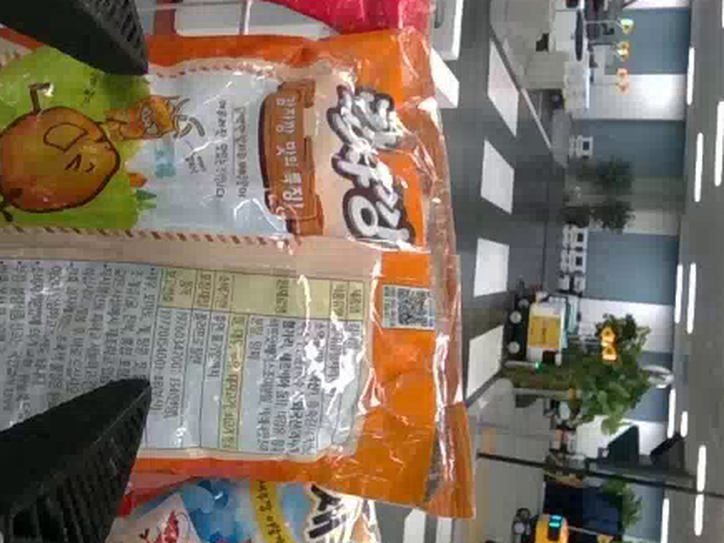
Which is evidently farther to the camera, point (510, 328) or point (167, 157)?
point (510, 328)

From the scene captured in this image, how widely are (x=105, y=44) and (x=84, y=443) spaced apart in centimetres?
8.9

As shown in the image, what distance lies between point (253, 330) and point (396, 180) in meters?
0.068

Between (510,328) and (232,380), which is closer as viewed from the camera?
(232,380)

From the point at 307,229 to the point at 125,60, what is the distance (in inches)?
2.72

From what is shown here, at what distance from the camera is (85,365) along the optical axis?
0.193 metres

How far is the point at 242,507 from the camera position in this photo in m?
0.219

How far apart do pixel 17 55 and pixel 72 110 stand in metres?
0.027

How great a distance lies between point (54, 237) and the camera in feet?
0.614

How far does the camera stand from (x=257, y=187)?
0.200 metres

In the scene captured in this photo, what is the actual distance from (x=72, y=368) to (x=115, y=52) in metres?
0.091

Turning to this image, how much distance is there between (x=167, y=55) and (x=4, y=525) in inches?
5.99

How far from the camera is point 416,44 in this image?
250 millimetres

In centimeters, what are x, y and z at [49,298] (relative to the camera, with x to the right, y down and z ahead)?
(-8.7, 0.7, 18.9)

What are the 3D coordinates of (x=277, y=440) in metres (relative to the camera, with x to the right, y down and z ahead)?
(-0.025, 0.050, 0.200)

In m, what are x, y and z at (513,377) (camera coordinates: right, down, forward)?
(1.643, 1.141, 7.106)

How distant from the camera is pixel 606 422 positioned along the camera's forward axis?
6.901 m

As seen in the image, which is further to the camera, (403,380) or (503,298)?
(503,298)

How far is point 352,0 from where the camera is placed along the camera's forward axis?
0.776 feet

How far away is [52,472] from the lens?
127 millimetres

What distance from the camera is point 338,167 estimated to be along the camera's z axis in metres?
0.208
